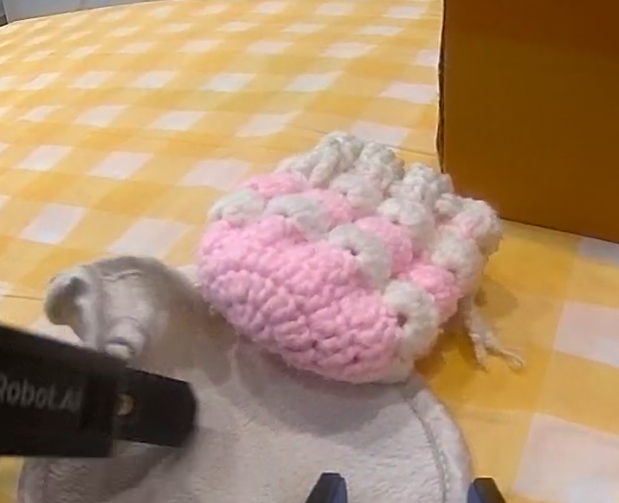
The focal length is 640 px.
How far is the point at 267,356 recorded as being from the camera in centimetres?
20.1

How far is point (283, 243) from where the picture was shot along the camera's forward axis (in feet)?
0.626

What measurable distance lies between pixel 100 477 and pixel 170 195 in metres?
0.171

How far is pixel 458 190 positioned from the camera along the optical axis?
0.269 m

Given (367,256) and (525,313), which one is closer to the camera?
(367,256)

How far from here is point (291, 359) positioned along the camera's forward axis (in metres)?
0.183

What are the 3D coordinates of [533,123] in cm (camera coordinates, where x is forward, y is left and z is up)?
(23.5, -8.4, 5.1)

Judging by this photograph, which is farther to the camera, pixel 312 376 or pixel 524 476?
pixel 312 376

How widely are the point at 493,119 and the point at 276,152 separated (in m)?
0.127

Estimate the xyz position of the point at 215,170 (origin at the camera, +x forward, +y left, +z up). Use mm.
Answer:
(331, 49, 42)

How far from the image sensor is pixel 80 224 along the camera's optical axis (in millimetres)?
309

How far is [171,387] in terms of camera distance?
176 millimetres

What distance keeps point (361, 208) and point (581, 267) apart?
95 millimetres

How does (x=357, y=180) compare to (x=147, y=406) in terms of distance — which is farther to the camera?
(x=357, y=180)

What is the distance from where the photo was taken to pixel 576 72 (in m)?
0.214

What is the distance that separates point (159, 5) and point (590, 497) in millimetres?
639

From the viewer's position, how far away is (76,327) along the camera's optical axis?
18.6 centimetres
